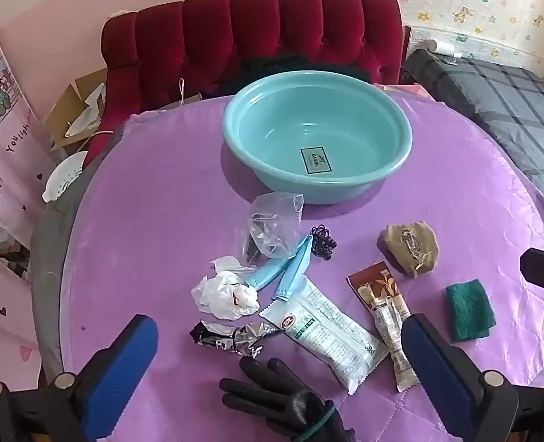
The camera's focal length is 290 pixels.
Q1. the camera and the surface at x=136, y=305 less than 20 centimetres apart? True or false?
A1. False.

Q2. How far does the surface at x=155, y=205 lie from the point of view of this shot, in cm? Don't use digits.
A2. Forty-three centimetres.

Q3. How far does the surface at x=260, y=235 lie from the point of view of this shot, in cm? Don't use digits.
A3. Thirty-two centimetres.

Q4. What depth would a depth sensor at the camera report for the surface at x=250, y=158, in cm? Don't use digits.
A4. Thirty-four centimetres.

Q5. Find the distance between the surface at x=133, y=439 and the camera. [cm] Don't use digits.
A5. Twenty-four centimetres.

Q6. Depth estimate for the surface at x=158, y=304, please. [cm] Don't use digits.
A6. Thirty-four centimetres.

